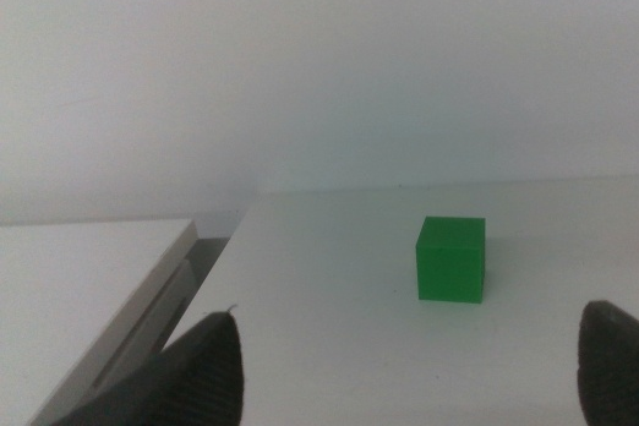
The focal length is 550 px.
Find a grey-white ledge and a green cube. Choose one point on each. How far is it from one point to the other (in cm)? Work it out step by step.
Grey-white ledge: at (86, 279), depth ≈ 51.4 cm
Green cube: at (452, 257), depth ≈ 42.9 cm
Offset across the image ≈ 32.9 cm
Depth offset = 51.4 - 42.9 = 8.5 cm
Distance = √(offset across the image² + depth offset²) = √(32.9² + 8.5²) = 34.0 cm
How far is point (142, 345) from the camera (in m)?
0.48
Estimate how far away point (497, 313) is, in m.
0.43
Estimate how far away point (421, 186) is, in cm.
65.9
